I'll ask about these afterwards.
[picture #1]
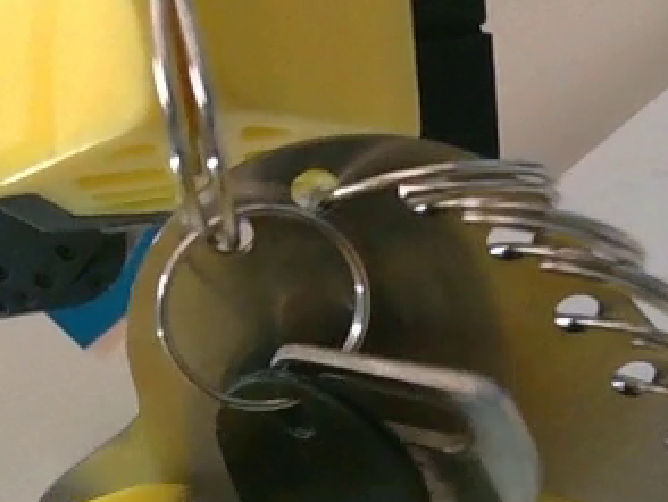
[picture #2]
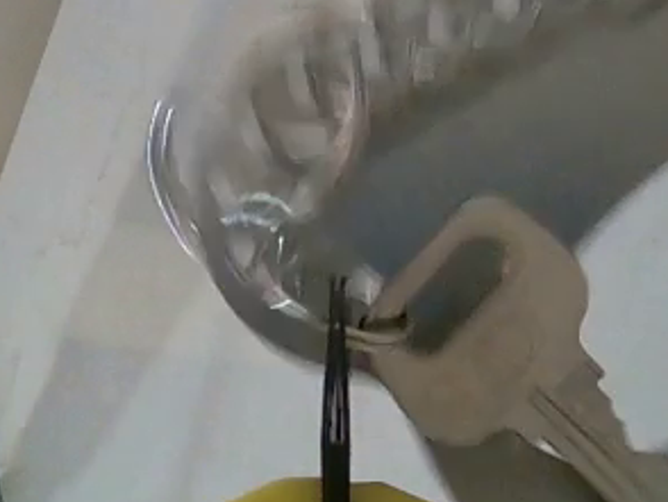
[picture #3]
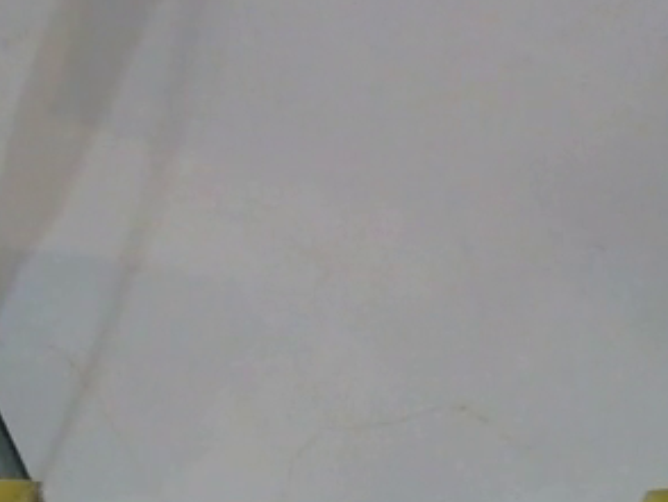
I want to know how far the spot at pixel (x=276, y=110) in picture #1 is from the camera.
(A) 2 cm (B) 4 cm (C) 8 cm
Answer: C
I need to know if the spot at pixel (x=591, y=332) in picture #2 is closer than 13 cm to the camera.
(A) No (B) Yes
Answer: A
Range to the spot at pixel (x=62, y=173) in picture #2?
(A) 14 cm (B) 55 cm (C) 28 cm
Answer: B
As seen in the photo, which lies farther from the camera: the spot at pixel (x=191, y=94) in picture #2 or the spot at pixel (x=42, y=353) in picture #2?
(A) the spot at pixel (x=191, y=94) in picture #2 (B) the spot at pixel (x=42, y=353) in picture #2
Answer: B
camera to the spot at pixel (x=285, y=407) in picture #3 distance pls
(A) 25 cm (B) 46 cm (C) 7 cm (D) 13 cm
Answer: A
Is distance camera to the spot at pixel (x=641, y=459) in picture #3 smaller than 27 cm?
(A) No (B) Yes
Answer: B
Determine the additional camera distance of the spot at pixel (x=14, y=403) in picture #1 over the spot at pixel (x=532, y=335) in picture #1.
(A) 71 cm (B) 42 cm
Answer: A
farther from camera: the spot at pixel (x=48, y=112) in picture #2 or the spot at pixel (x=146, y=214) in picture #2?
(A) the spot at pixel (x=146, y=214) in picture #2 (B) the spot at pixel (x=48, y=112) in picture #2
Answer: B
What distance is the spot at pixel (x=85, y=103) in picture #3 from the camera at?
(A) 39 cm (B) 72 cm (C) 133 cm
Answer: A
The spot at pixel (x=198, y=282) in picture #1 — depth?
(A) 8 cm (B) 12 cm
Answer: A
